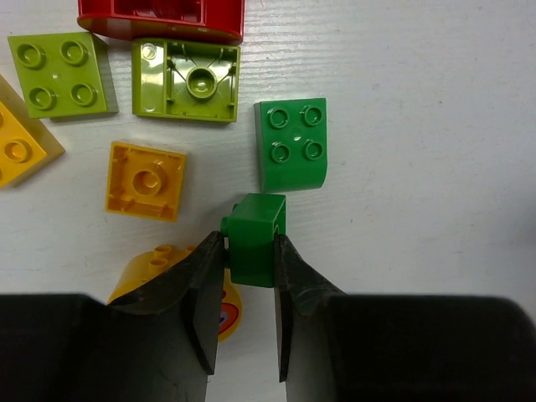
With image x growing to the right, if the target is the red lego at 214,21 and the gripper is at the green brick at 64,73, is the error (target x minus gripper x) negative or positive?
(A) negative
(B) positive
B
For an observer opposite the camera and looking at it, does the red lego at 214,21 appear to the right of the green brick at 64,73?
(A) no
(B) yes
A
